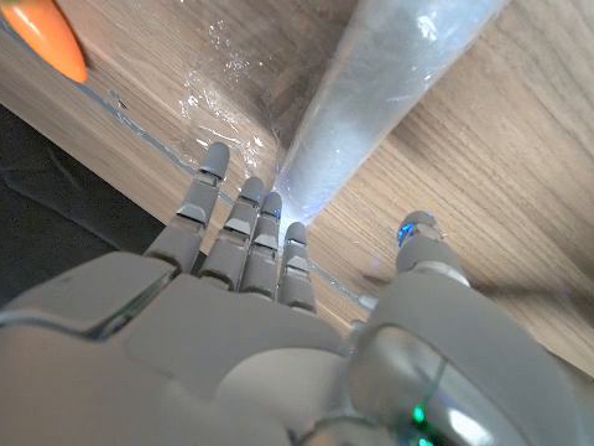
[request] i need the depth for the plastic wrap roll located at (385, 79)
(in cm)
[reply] ~11.4 centimeters
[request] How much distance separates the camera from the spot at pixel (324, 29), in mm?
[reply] ~152 millimeters
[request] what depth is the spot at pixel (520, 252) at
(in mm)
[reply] ~200 millimeters
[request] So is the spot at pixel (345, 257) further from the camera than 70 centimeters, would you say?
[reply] no
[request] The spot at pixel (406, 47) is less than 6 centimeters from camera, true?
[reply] no
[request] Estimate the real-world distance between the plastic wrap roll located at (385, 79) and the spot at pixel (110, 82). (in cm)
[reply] ~29.4 centimeters
